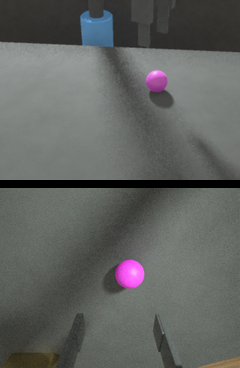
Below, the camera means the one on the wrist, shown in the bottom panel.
### I'm trying to tell which is farther from the camera, point (x=126, y=367) or the ball near (x=129, y=273). Tell me briefly.
Point (x=126, y=367).

### Compute the depth of point (x=147, y=269) in camera coordinates. Give it in metres. Roughly is fine. Tell me briefly.
About 0.23 m from the camera.

### Is point (x=9, y=276) nearer to the point the photo was taken from than point (x=15, y=228)?
no

### Taking 0.37 m as the threshold, is point (x=60, y=309) beyond it from the camera?
no

### What distance separates point (x=155, y=242) from the camera (metres)? Roughly is fine. Tell me briefly.
0.21 m, roughly.

### Straight-line distance, point (x=60, y=309) to the ball near (x=129, y=273) (metres)? Roughly is fine. Answer in a sentence.
The distance is about 0.17 m.

